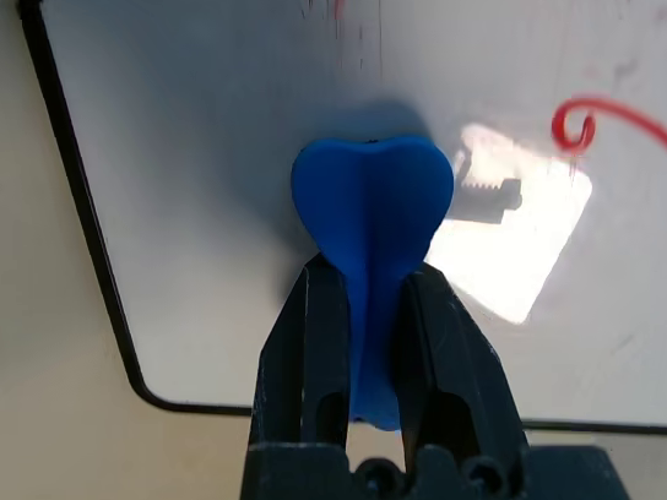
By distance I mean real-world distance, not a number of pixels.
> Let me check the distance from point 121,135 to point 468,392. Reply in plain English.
Point 121,135 and point 468,392 are 97 millimeters apart.
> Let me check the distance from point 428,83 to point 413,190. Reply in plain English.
Point 428,83 and point 413,190 are 24 millimeters apart.
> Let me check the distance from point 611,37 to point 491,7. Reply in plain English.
Point 611,37 and point 491,7 are 25 millimeters apart.
